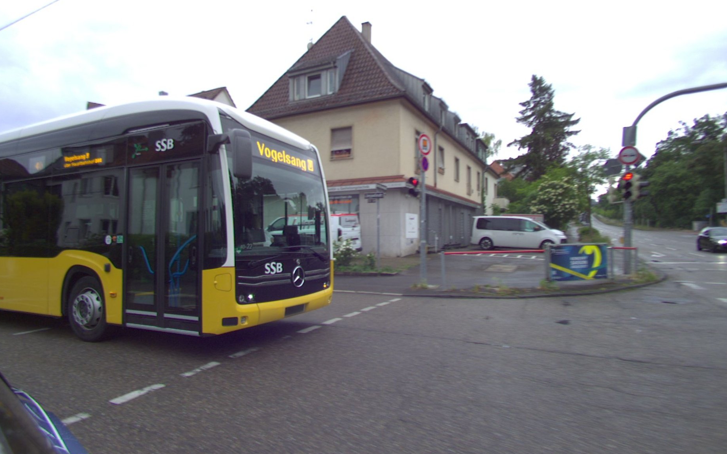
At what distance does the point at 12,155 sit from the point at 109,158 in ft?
8.01

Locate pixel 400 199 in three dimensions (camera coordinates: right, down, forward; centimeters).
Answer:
(165, -120, 1749)

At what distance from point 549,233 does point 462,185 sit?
8162 mm

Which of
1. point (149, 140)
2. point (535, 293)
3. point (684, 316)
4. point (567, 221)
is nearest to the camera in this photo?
point (149, 140)

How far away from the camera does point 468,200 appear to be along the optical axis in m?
29.9

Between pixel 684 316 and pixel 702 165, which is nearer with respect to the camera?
pixel 684 316

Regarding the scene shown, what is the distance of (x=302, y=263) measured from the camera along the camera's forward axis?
20.6ft

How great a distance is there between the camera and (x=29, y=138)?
6.26m

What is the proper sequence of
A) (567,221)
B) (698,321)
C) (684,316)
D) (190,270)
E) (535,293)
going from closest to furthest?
(190,270) < (698,321) < (684,316) < (535,293) < (567,221)

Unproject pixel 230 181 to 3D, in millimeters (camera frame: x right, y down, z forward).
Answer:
(-2393, -792, 7046)

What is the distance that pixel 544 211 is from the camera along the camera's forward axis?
30.7m

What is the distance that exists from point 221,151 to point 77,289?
342cm

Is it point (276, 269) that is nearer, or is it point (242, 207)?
point (276, 269)

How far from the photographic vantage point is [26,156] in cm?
613

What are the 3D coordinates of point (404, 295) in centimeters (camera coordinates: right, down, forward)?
(106, 174, 1018)

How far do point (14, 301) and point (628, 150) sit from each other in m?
15.4

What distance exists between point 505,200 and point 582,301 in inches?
1270

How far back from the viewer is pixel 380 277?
42.5 ft

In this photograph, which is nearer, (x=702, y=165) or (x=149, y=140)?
(x=149, y=140)

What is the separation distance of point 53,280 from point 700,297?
1274 cm

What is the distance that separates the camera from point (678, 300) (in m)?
8.51

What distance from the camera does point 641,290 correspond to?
9.91 m

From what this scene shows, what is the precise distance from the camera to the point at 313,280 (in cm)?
653
